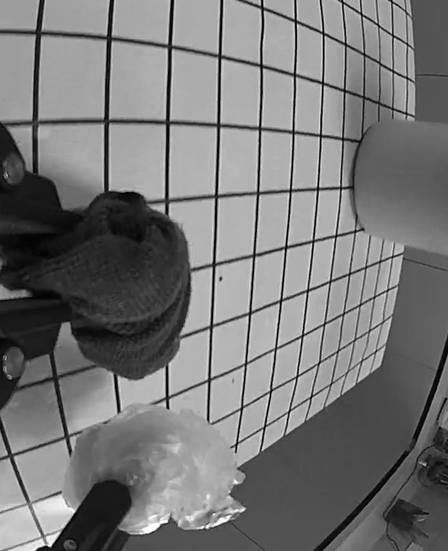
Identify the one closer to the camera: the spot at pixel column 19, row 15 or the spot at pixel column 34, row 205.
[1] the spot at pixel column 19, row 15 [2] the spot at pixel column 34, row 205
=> 2
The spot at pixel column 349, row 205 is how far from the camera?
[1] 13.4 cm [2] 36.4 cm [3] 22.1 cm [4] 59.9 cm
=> 2
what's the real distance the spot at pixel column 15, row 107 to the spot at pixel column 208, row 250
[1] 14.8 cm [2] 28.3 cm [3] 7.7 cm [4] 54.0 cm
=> 1
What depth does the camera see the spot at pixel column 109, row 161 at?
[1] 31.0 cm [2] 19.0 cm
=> 2
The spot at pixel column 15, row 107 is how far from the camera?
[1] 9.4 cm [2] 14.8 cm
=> 2
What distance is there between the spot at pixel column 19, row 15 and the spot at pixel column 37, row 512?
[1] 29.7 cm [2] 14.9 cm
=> 1
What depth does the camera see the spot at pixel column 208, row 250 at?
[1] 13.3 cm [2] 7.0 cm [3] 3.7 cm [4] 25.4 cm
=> 4
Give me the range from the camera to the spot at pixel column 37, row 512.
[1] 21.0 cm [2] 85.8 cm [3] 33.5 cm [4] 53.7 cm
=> 1
